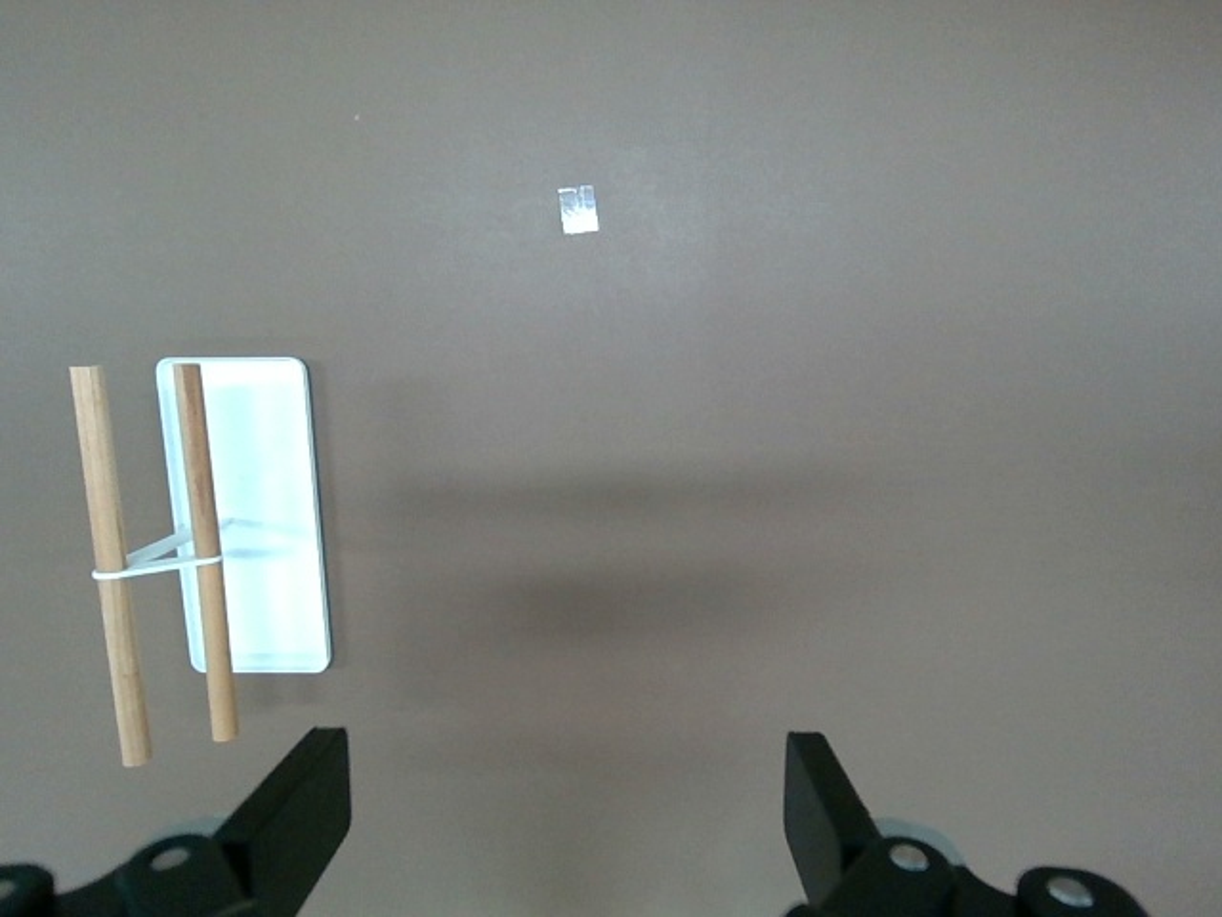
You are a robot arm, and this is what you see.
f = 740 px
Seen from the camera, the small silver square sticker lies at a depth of 19.7 inches.
